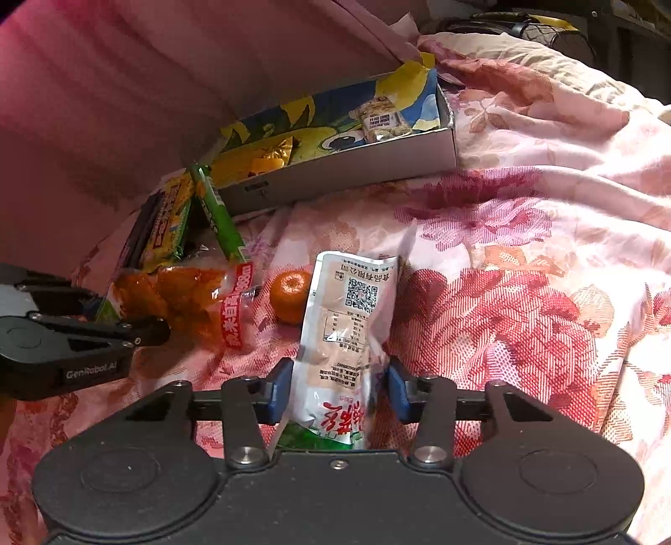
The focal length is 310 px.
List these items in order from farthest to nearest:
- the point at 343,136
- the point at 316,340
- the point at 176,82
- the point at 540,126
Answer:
the point at 176,82 > the point at 343,136 > the point at 540,126 > the point at 316,340

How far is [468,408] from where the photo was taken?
0.279ft

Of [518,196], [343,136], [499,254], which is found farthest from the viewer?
[343,136]

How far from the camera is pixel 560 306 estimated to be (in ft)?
0.458

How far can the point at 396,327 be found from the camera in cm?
17.6

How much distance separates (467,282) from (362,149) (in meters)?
0.121

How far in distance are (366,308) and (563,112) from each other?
0.292m

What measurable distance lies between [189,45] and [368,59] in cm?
28.0

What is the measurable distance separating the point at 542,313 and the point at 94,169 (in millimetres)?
621

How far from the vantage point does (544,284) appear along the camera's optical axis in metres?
0.153

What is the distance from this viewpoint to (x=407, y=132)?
0.729 ft

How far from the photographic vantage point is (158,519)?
0.112 feet

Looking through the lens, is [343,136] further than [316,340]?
Yes

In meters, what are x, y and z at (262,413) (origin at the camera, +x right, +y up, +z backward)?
(-0.024, -0.038, -0.091)

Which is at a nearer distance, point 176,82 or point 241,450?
point 241,450

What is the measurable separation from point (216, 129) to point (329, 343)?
19.37 inches

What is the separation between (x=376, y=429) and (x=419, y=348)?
0.055 metres

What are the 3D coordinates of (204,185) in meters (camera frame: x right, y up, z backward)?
(-0.116, 0.090, -0.244)

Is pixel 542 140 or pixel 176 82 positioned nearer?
pixel 542 140

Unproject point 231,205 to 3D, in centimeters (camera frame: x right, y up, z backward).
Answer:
(-10.1, 7.9, -27.4)

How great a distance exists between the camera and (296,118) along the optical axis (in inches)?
16.30

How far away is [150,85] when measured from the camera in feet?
1.209

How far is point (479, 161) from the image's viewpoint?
0.233m
